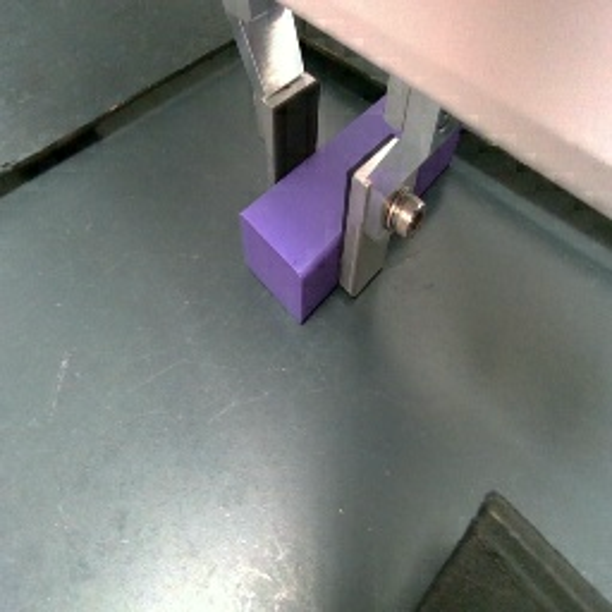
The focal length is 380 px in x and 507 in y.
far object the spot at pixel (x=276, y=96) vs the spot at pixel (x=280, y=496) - the spot at pixel (x=276, y=96)
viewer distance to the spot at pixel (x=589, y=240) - 153 mm
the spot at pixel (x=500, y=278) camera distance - 145 mm
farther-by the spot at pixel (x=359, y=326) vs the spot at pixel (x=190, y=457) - 22 mm
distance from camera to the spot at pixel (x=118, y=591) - 97 mm
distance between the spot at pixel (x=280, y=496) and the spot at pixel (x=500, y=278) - 104 mm
